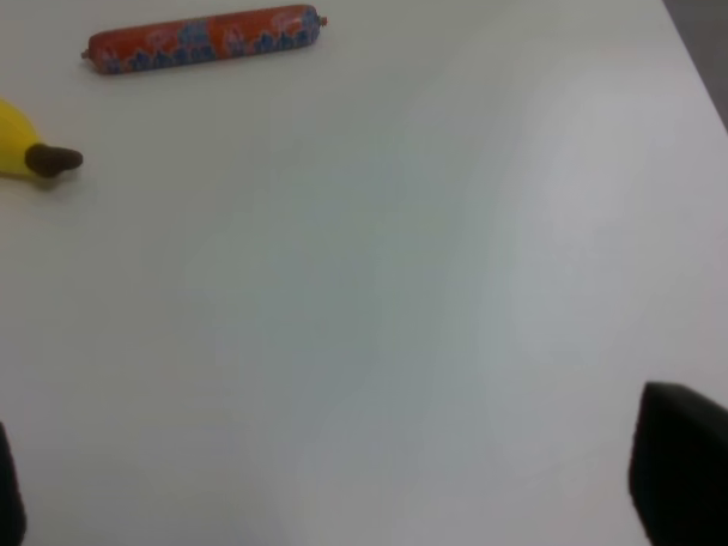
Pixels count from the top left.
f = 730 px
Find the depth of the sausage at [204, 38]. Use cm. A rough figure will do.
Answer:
61 centimetres
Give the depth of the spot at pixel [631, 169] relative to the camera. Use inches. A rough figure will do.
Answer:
21 inches
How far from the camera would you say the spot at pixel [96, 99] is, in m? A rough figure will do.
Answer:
0.59 metres
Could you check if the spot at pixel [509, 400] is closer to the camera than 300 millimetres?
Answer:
nope
